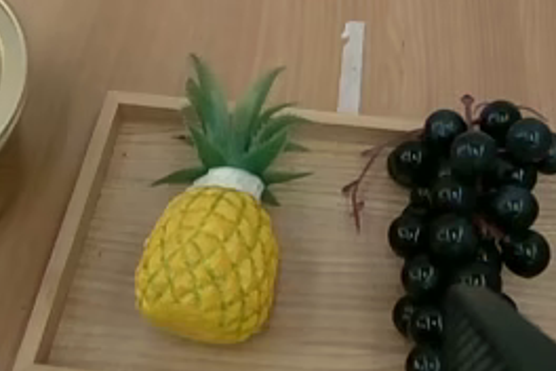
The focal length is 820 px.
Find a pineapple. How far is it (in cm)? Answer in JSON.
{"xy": [211, 249], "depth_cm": 33.7}
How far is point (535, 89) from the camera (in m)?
0.480
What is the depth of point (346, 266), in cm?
39.7
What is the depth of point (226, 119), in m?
0.391
